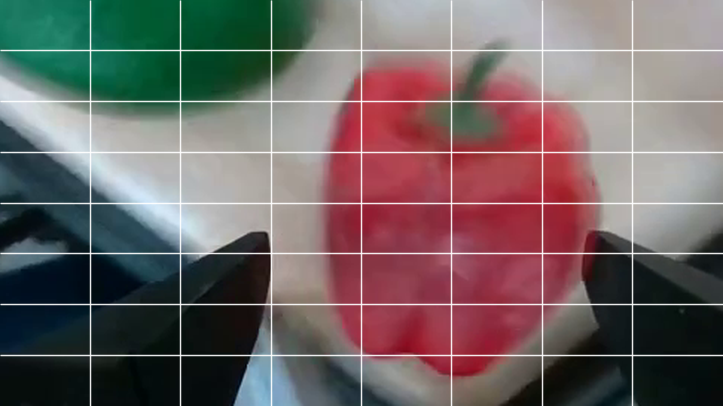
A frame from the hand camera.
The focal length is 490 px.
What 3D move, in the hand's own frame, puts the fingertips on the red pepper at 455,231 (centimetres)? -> 0.5 cm to the right, then 0.6 cm up, then 0.1 cm back
